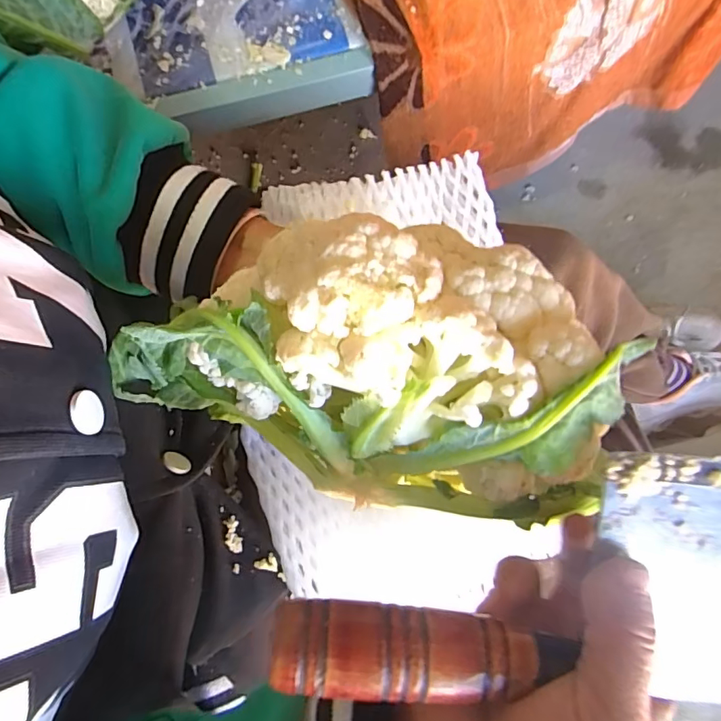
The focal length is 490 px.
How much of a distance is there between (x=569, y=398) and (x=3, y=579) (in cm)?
19.5

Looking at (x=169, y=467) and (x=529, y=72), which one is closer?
(x=169, y=467)

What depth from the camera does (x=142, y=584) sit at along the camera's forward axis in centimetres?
25.5

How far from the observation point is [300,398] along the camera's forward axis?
197 millimetres

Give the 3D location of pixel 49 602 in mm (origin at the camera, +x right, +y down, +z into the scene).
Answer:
(-107, 83, 170)

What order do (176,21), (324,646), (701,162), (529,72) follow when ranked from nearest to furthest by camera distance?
(324,646)
(176,21)
(529,72)
(701,162)

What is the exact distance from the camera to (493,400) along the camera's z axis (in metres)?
0.17

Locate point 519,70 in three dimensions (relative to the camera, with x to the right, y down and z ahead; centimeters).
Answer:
(15.8, -29.0, 49.3)

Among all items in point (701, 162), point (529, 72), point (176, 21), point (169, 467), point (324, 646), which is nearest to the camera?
point (324, 646)

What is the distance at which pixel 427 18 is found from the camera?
16.78 inches

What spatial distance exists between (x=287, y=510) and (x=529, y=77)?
1.603 ft

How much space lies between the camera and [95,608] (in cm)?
18.9

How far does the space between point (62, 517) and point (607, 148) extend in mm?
963

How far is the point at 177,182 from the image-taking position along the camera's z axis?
269 millimetres

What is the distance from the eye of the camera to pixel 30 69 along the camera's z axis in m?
0.25

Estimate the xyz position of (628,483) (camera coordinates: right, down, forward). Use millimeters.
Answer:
(88, 40, 162)

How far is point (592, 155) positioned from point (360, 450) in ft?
2.80

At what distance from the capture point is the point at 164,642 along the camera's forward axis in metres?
0.28

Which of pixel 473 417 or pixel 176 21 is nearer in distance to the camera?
pixel 473 417

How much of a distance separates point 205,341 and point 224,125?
1.093 feet

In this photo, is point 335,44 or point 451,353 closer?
point 451,353

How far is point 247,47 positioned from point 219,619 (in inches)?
17.49

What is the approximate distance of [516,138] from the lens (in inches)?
23.54
